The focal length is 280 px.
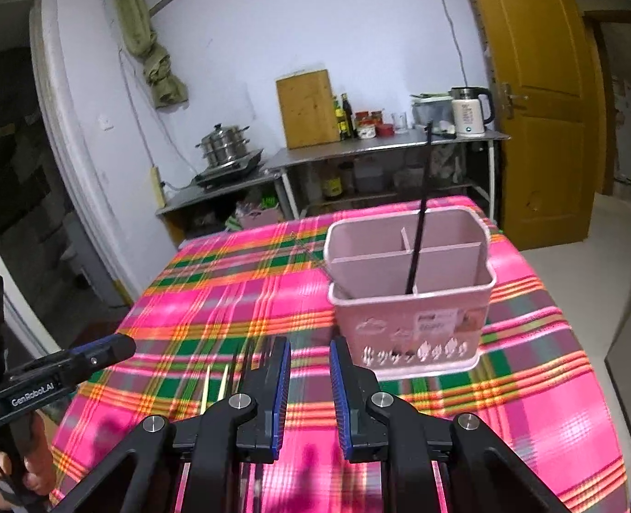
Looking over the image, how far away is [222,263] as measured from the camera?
0.593 m

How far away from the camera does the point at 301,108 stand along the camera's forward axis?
147.6cm

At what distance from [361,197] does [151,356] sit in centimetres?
140.2

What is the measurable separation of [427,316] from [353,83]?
1.587 metres

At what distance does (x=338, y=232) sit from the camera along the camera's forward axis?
0.295 m

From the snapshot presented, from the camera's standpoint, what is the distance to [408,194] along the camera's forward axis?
148.5cm

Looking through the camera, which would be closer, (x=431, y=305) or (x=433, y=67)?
(x=431, y=305)

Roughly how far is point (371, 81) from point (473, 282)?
5.066 feet

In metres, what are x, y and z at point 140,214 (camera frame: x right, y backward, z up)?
(-0.913, -1.277, 0.235)

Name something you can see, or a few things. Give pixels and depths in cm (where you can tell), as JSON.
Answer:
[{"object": "steamer pot", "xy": [224, 144], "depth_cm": 135.2}, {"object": "kettle", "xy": [470, 111], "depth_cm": 100.8}, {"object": "steel counter", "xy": [383, 146], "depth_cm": 117.8}, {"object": "yellow door", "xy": [540, 104]}, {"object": "pink divided utensil holder", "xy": [411, 321], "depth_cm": 23.0}]

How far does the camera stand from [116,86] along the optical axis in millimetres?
1044

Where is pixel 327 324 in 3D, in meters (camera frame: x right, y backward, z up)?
(0.016, -0.365, -0.089)

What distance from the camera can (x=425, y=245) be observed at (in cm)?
28.9

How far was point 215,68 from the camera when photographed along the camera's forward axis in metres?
1.403

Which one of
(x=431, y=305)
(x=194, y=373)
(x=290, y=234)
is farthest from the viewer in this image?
(x=290, y=234)

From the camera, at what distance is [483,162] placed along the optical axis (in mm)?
1298

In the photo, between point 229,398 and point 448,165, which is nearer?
point 229,398

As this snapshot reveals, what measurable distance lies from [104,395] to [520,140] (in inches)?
70.78
